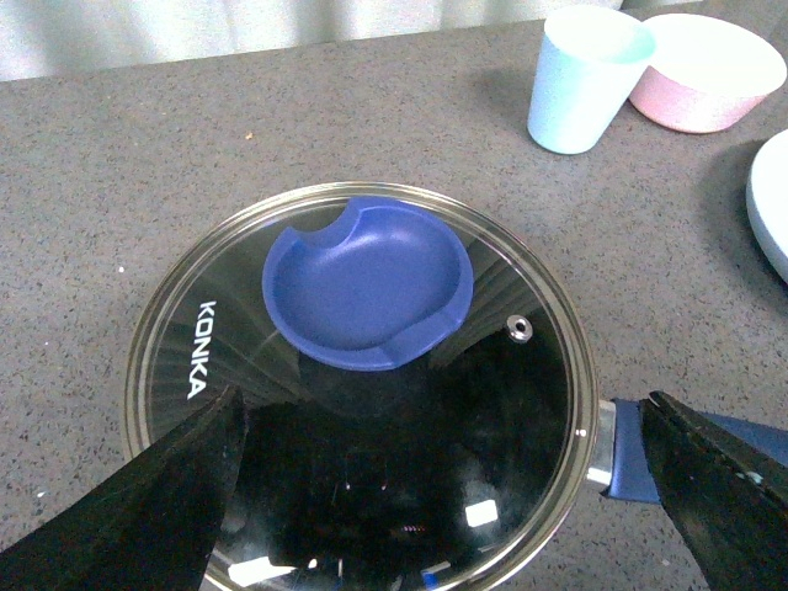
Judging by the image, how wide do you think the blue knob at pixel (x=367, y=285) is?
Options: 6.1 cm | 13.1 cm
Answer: 6.1 cm
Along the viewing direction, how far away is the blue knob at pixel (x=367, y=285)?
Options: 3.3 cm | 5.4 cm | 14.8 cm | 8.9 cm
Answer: 14.8 cm
